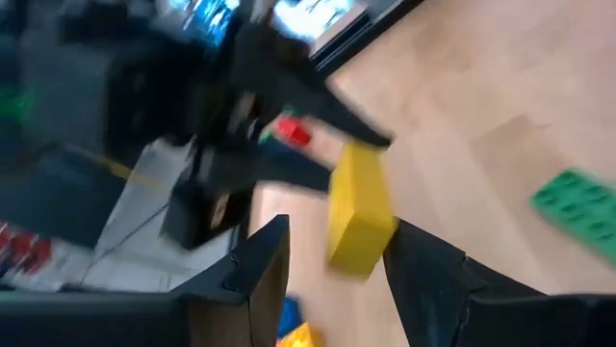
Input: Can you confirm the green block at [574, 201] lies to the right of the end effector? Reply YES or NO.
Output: YES
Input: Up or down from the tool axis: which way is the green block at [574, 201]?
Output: down
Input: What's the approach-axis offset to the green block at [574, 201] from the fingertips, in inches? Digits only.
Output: 2.8
